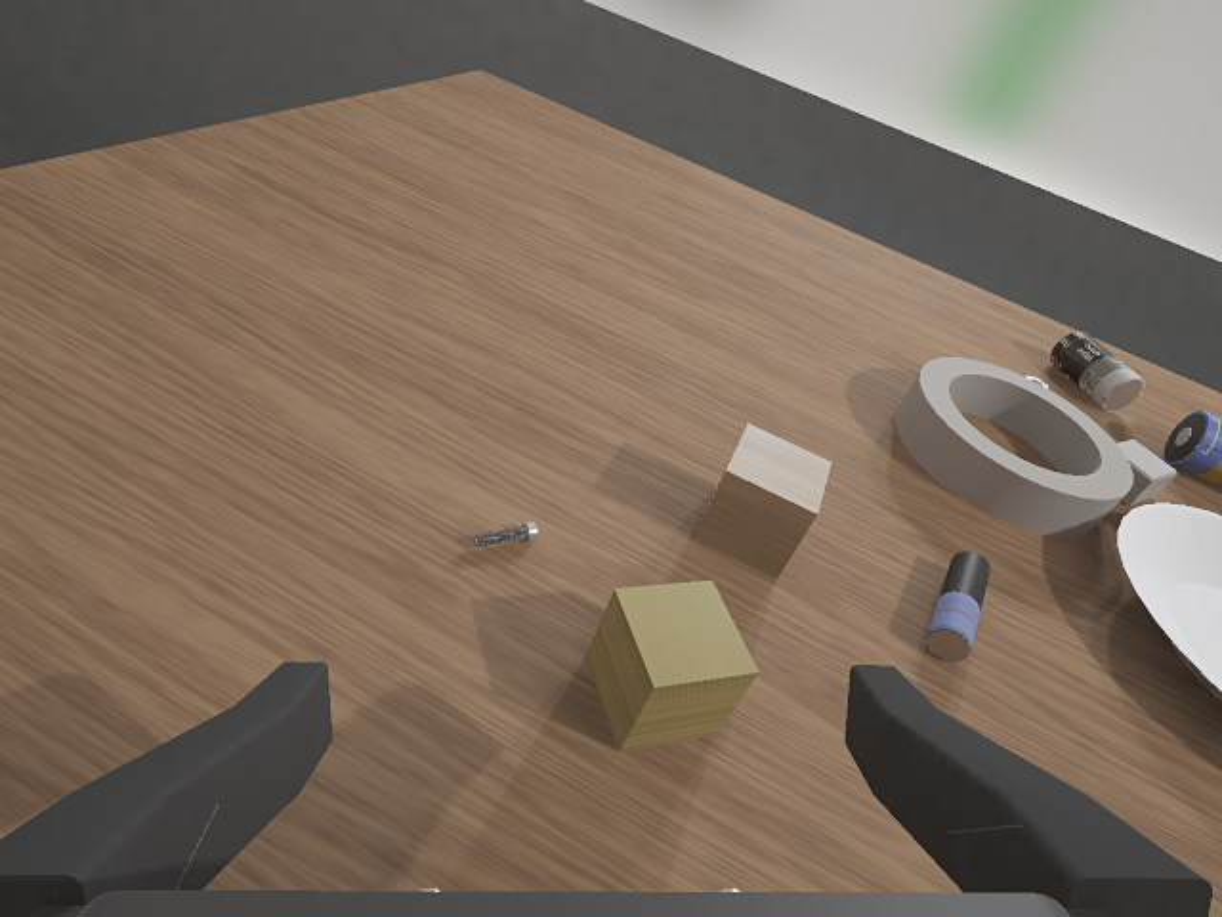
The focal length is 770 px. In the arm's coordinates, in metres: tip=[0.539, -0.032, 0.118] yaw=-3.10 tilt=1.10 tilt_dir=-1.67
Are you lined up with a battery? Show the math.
Battery: pixel (959, 608)
Spot straight below the gripper: (534, 821)
Offset right in the picture ≈ 0.142 m
Offset up in the picture ≈ 0.085 m
Picture right, in the arm's axes = (cos(yaw), sin(yaw)) = (cos(-3.10), sin(-3.10)) = (-0.999, -0.042)
Picture up, in the arm's axes = (-sin(yaw), cos(yaw)) = (0.042, -0.999)
Move = offset right × picture right + offset up × picture up = 0.142 × (-0.999, -0.042) + 0.085 × (0.042, -0.999) = (-0.138, -0.091) m
New position = tip + move = (0.539, -0.032) + (-0.138, -0.091) = (0.401, -0.123) m
Length of the move = √((-0.138)² + (-0.091)²) = 0.165 m
Lined up (within 0.02 m)? 0.165 ≥ 0.02, so no
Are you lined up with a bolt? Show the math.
Bolt: pixel (506, 535)
Spot straight below the gripper: (534, 821)
Offset right in the picture ≈ -0.016 m
Offset up in the picture ≈ 0.088 m
Picture right, in the arm's axes = (cos(yaw), sin(yaw)) = (cos(-3.10), sin(-3.10)) = (-0.999, -0.042)
Picture up, in the arm's axes = (-sin(yaw), cos(yaw)) = (0.042, -0.999)
Move = offset right × picture right + offset up × picture up = -0.016 × (-0.999, -0.042) + 0.088 × (0.042, -0.999) = (0.020, -0.087) m
New position = tip + move = (0.539, -0.032) + (0.020, -0.087) = (0.559, -0.119) m
Length of the move = √(0.020² + (-0.087)²) = 0.089 m
Lined up (within 0.02 m)? 0.089 ≥ 0.02, so no
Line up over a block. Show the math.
Block: pixel (669, 663)
Spot straight below the gripper: (534, 821)
Offset right in the picture ≈ 0.026 m
Offset up in the picture ≈ 0.029 m
Picture right, in the arm's axes = (cos(yaw), sin(yaw)) = (cos(-3.10), sin(-3.10)) = (-0.999, -0.042)
Picture up, in the arm's axes = (-sin(yaw), cos(yaw)) = (0.042, -0.999)
Move = offset right × picture right + offset up × picture up = 0.026 × (-0.999, -0.042) + 0.029 × (0.042, -0.999) = (-0.025, -0.030) m
New position = tip + move = (0.539, -0.032) + (-0.025, -0.030) = (0.514, -0.062) m
Length of the move = √((-0.025)² + (-0.030)²) = 0.039 m
Lined up to begin with (within 0.02 m)? 0.039 ≥ 0.02, so no
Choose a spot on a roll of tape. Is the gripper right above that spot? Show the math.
Roll of tape: pixel (1001, 472)
Spot straight below the gripper: (534, 821)
Offset right in the picture ≈ 0.189 m
Offset up in the picture ≈ 0.165 m
Picture right, in the arm's axes = (cos(yaw), sin(yaw)) = (cos(-3.10), sin(-3.10)) = (-0.999, -0.042)
Picture up, in the arm's axes = (-sin(yaw), cos(yaw)) = (0.042, -0.999)
Move = offset right × picture right + offset up × picture up = 0.189 × (-0.999, -0.042) + 0.165 × (0.042, -0.999) = (-0.182, -0.173) m
New position = tip + move = (0.539, -0.032) + (-0.182, -0.173) = (0.357, -0.205) m
Length of the move = √((-0.182)² + (-0.173)²) = 0.251 m
Lined up (within 0.02 m)? 0.251 ≥ 0.02, so no
